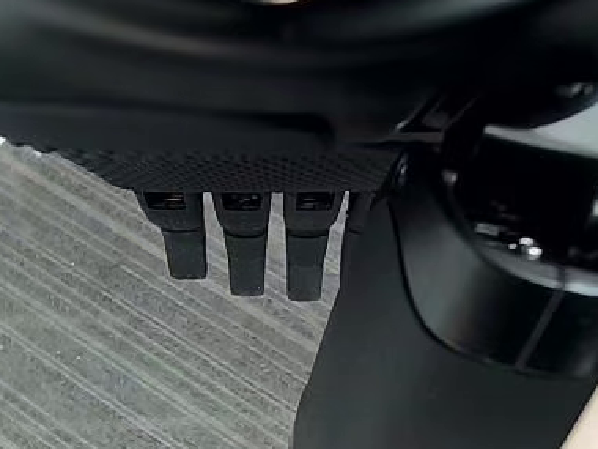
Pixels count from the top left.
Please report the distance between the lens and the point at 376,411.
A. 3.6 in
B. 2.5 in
B. 2.5 in
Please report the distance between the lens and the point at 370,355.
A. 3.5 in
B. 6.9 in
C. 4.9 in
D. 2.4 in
D. 2.4 in
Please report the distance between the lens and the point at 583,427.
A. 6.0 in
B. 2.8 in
A. 6.0 in
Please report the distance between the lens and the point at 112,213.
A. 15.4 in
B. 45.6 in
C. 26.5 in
C. 26.5 in
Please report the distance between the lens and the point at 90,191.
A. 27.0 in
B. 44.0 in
A. 27.0 in
